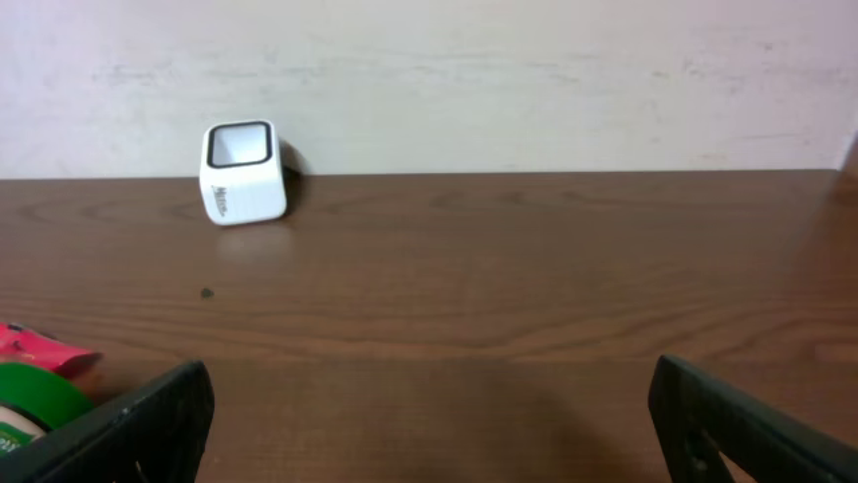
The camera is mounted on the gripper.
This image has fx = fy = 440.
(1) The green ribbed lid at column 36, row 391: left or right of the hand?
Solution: left
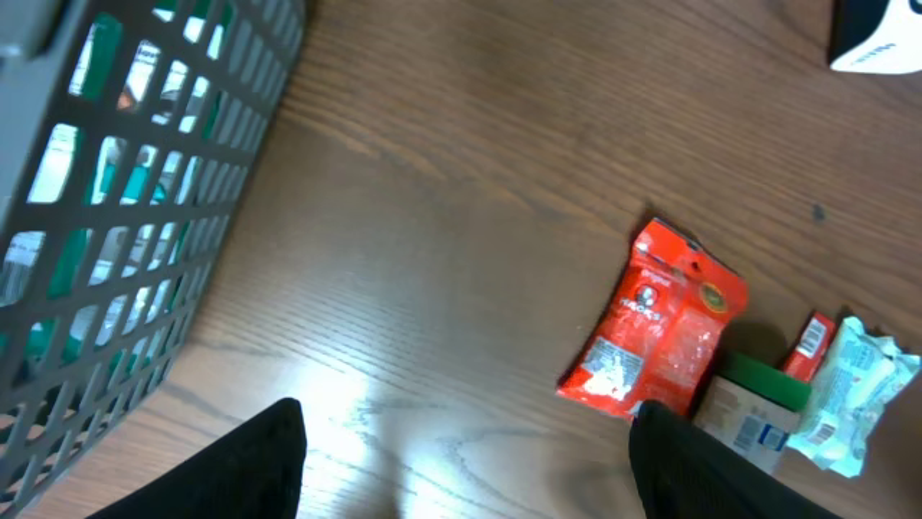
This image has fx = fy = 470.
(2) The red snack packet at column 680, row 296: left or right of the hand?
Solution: right
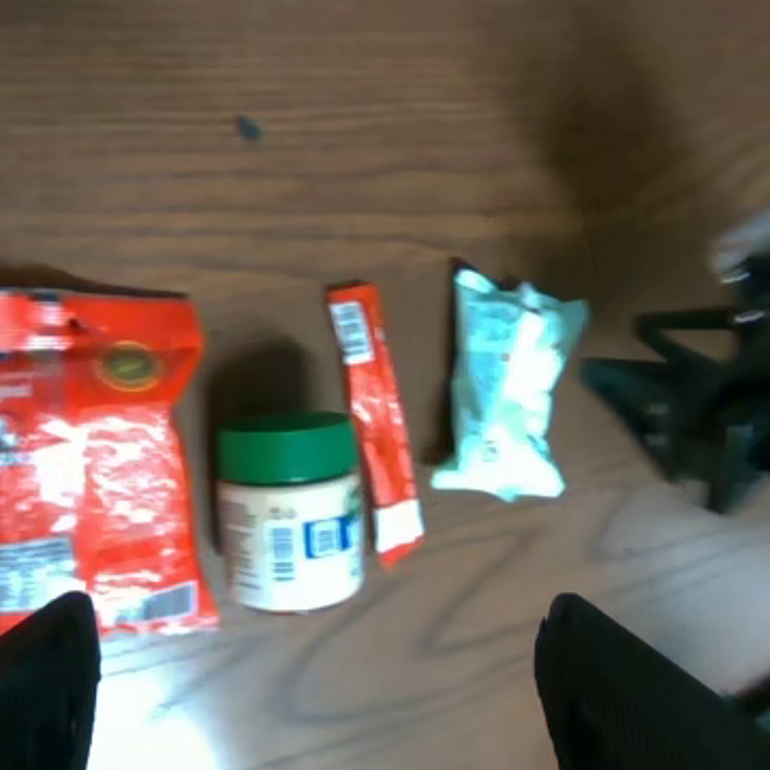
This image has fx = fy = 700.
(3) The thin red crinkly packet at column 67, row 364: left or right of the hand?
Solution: left
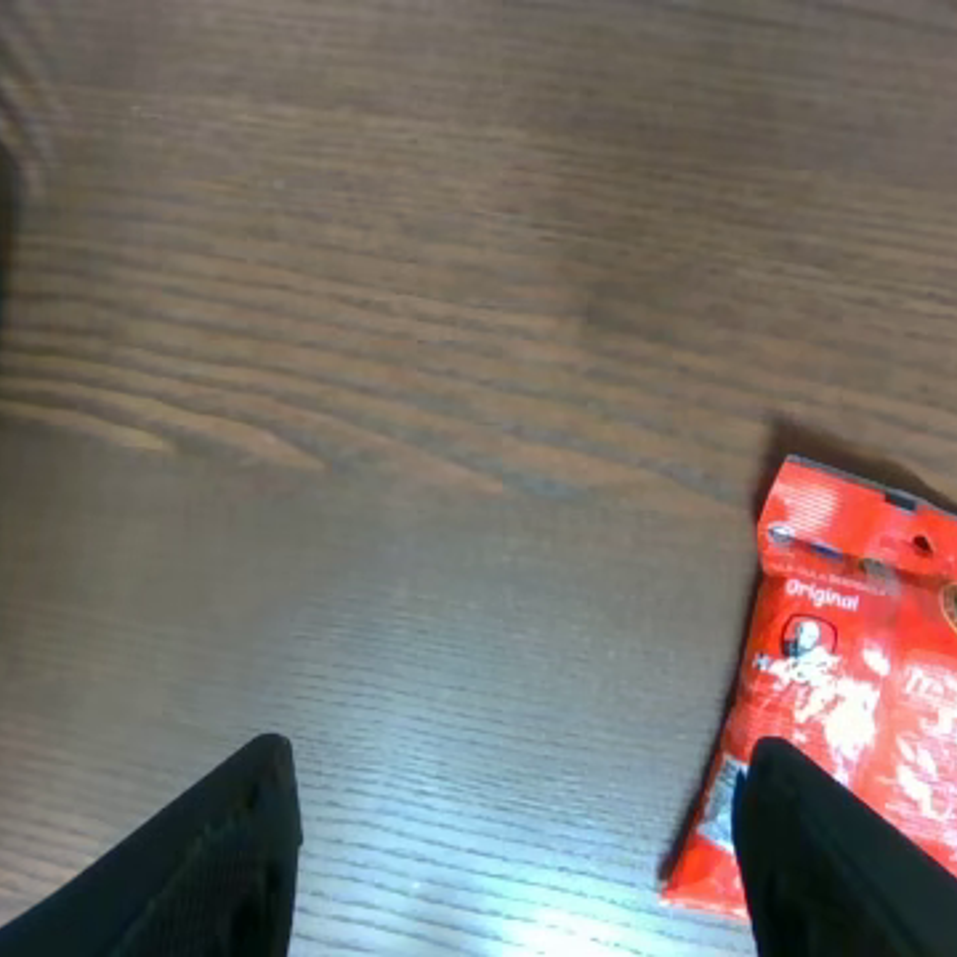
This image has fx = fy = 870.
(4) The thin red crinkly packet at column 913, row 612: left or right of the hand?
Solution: right
